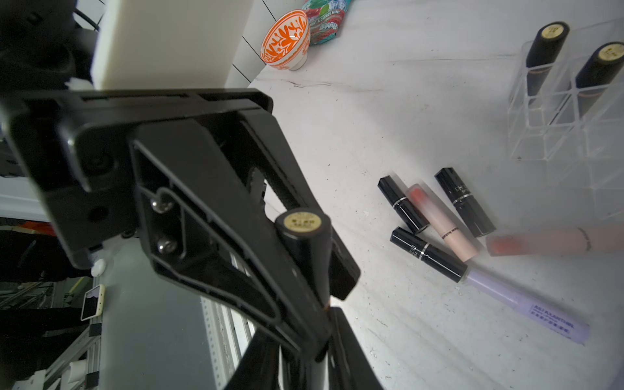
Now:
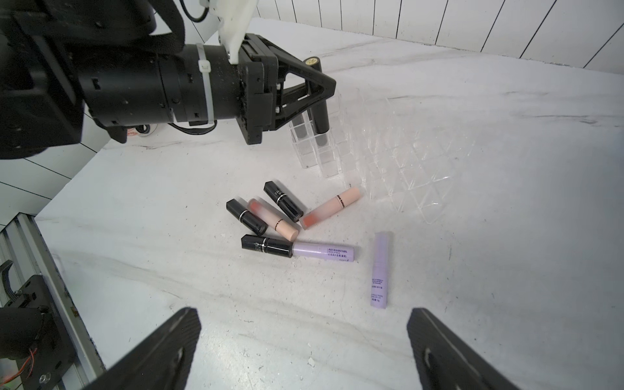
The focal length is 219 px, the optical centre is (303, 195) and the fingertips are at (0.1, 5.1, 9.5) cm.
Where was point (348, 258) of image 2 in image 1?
[571, 335]
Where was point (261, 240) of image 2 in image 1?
[420, 243]
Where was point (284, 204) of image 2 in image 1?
[468, 211]
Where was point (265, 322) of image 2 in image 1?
[402, 336]
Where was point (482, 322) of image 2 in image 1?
out of view
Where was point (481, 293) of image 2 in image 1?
out of view
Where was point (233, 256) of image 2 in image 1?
[375, 242]
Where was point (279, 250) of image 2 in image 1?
[445, 269]
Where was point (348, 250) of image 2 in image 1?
[577, 325]
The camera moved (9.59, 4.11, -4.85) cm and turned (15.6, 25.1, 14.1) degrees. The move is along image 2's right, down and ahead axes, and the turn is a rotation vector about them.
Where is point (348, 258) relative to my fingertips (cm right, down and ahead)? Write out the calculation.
Match in image 1: (571, 335)
Lens distortion: small
Without the rotation = (571, 335) rotated by (-15.6, -25.1, -14.1) degrees = (452, 313)
Disparity in x = 452 - 348 = 104 px
Pixels from centre = 452 - 303 = 149 px
Depth = (focal length × move right - pixels from centre × move ahead) / disparity = (219 × 9.59 - 149 × (-4.85)) / 104 = (2100.21 - (-722.65)) / 104 = 2822.86 / 104 = 27.1 cm
Right of the camera ≈ 5.6 cm
Down from the camera ≈ 7.3 cm
Offset = (right, down, depth) - fingertips = (5.6, 7.3, 27.1) - (0.1, 5.1, 9.5) = (5.5, 2.2, 17.6) cm
Would closing now pinch that exact spot? no
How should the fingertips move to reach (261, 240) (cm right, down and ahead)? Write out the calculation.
Match in image 1: (420, 243)
Lens distortion: small
Without the rotation = (420, 243) rotated by (-15.6, -25.1, -14.1) degrees = (334, 282)
Disparity in x = 334 - 261 = 73 px
Pixels from centre = 334 - 303 = 31 px
Depth = (focal length × move right - pixels from centre × move ahead) / disparity = (219 × 9.59 - 31 × (-4.85)) / 73 = (2100.21 - (-150.35)) / 73 = 2250.56 / 73 = 30.8 cm
Right of the camera ≈ -5.9 cm
Down from the camera ≈ 5.9 cm
Offset = (right, down, depth) - fingertips = (-5.9, 5.9, 30.8) - (0.1, 5.1, 9.5) = (-6.0, 0.8, 21.3) cm
Would closing now pinch that exact spot? no
